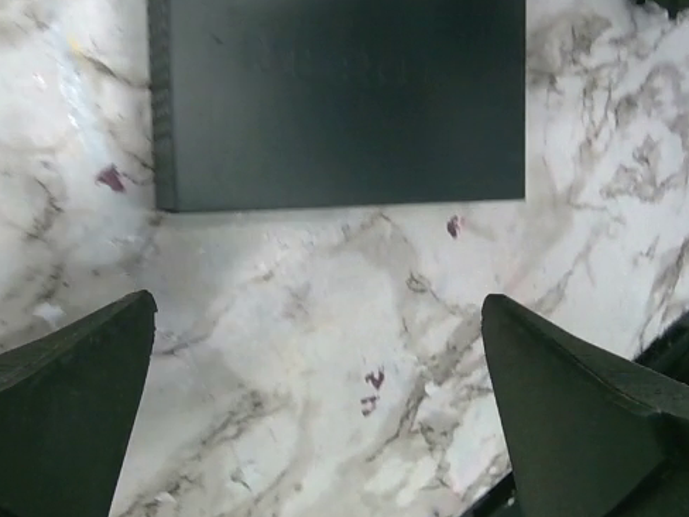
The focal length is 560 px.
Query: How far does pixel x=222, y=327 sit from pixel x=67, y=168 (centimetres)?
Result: about 7.5 cm
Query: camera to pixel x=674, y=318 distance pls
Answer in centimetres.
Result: about 38.6 cm
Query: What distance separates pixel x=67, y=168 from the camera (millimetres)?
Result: about 169 mm
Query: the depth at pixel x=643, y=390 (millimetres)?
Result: about 84 mm
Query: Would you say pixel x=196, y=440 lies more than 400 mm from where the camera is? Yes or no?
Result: no
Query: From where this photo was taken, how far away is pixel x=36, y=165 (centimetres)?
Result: about 16.4 cm
